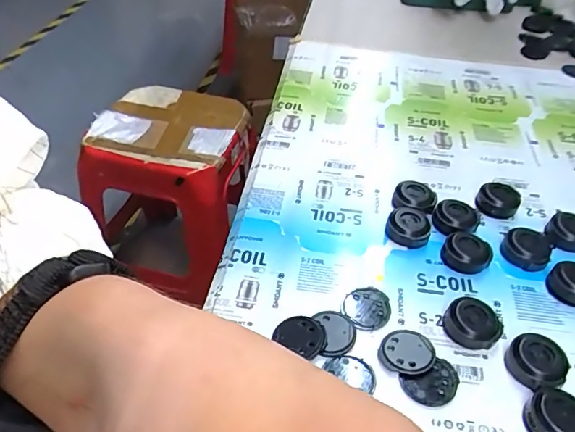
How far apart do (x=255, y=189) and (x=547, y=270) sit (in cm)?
21.1

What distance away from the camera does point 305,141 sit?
427mm

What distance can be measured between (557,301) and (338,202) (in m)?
0.16

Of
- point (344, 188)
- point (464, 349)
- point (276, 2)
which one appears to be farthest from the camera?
point (276, 2)

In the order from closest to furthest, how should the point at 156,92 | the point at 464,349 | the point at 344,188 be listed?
the point at 464,349 < the point at 344,188 < the point at 156,92

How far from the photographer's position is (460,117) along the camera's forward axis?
458mm

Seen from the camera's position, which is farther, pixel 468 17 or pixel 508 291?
pixel 468 17

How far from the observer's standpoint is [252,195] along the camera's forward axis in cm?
37.3

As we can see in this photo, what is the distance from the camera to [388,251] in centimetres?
33.3

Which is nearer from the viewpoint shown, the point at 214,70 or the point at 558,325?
the point at 558,325

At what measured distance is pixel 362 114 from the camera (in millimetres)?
457

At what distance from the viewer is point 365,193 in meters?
0.38

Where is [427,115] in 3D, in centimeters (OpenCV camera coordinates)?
(13.3, -9.5, 45.9)

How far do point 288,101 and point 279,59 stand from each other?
121.2cm

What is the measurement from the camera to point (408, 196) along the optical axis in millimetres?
357

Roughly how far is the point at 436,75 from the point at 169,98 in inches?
27.36

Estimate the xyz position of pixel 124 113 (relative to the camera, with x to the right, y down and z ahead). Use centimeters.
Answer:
(-33.6, -21.2, 100.2)

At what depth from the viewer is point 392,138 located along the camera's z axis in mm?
432

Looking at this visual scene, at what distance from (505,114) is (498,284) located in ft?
0.73

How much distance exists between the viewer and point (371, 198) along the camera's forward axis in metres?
0.37

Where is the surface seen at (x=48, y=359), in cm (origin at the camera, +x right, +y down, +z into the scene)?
(-6.6, 3.9, 13.3)

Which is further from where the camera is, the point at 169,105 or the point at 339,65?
the point at 169,105

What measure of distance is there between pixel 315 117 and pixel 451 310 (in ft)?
0.75
